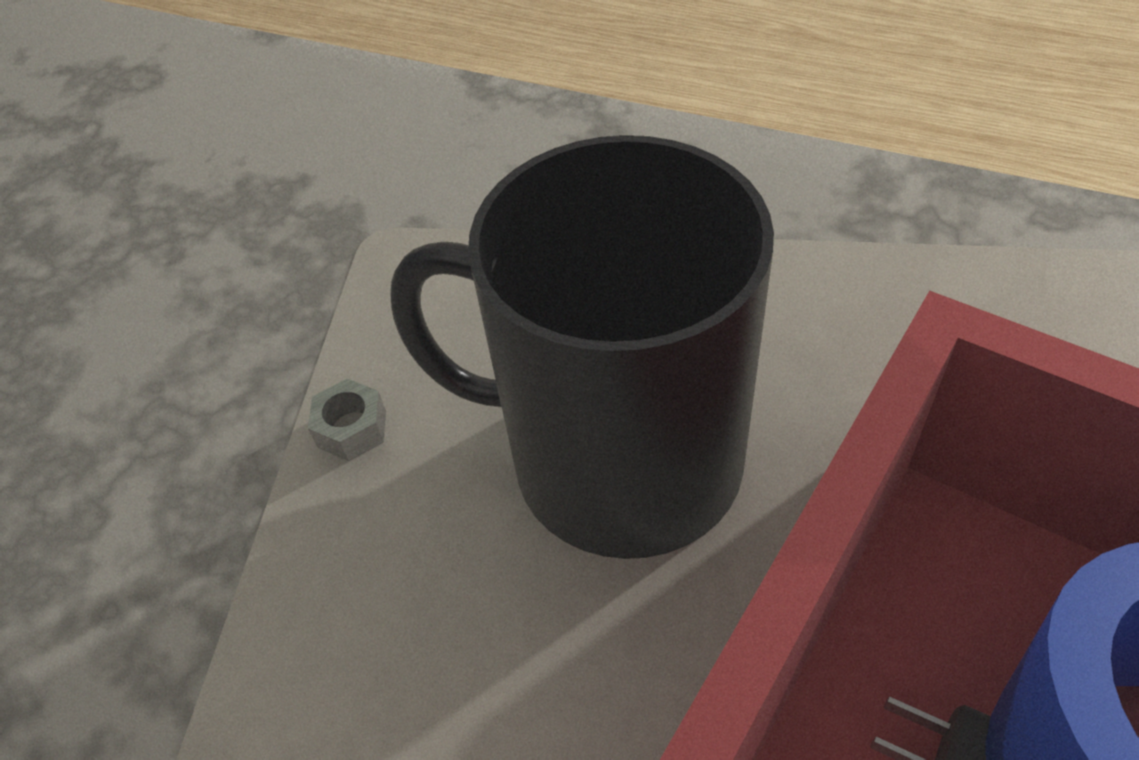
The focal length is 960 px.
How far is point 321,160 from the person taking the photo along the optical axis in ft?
1.560

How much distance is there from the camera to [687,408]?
0.266 meters

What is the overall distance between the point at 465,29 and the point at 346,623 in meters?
1.967

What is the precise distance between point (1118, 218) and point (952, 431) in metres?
0.171

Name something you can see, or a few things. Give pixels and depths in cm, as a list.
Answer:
- nut (341, 406): 37.2 cm

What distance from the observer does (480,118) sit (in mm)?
486

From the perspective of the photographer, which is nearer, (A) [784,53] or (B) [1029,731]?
(B) [1029,731]

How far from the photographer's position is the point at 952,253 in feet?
1.331

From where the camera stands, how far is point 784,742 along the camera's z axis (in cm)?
28.7

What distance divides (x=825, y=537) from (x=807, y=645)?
43 millimetres

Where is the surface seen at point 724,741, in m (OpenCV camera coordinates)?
(0.035, 0.082, 0.218)

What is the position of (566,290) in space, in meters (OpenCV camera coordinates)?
(-0.001, -0.031, 0.335)

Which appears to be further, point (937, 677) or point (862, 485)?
point (937, 677)

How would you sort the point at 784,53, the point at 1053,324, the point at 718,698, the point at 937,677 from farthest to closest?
the point at 784,53 > the point at 1053,324 > the point at 937,677 > the point at 718,698

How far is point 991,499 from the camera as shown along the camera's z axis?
0.327 metres

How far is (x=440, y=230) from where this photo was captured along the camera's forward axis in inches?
17.22

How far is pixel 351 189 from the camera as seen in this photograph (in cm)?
46.1

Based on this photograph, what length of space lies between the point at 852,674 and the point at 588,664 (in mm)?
82
